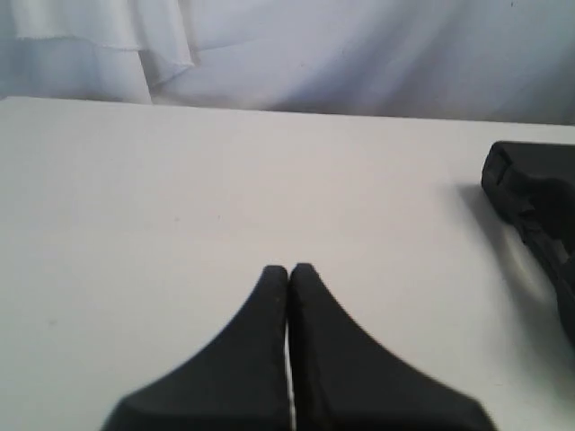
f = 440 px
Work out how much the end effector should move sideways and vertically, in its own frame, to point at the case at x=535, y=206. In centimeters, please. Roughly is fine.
right by 23cm; down by 8cm

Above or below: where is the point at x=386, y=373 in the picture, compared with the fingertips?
below

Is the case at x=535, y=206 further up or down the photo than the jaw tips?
up

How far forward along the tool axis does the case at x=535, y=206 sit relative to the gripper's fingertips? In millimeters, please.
~285mm

